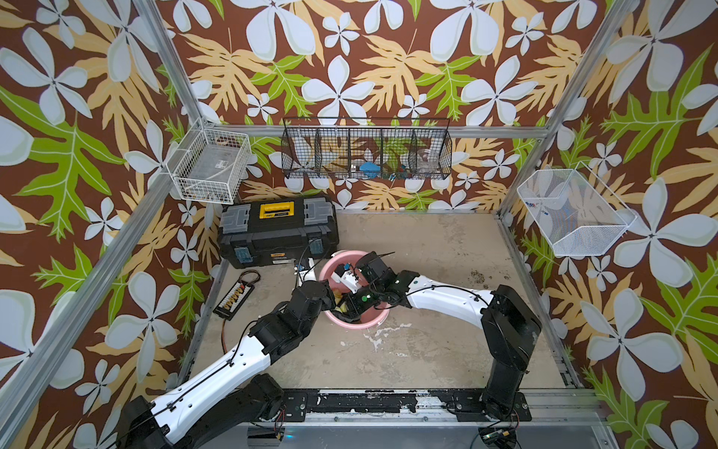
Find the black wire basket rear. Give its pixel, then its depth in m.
(350, 147), 0.989 m
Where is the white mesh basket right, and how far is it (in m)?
(578, 215), 0.829 m
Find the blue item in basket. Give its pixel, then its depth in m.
(370, 169), 0.962 m
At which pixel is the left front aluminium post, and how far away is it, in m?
(73, 312), 0.494 m
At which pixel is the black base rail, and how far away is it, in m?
(469, 404), 0.757 m
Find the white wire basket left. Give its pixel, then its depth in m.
(209, 165), 0.870 m
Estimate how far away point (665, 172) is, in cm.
58.9
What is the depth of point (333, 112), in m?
0.916
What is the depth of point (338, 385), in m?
0.797
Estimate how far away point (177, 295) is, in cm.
83.5
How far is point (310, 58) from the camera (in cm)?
79.0
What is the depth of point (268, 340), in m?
0.524
